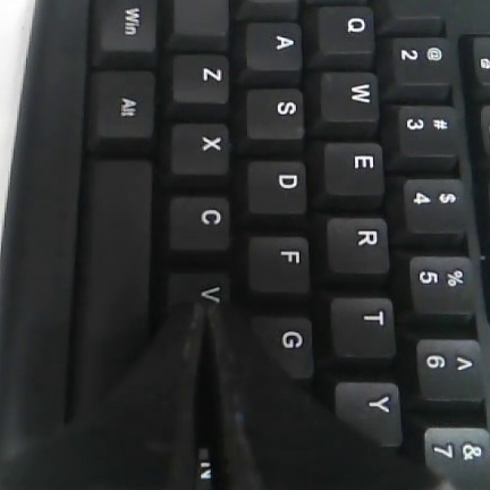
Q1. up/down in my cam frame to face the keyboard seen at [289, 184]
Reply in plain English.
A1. Up, toward the keyboard seen at [289, 184].

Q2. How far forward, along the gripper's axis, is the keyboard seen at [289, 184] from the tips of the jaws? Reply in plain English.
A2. 2.8cm along the approach axis.

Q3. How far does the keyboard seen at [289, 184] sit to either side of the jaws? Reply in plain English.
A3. Looks like 2.1cm to the right.

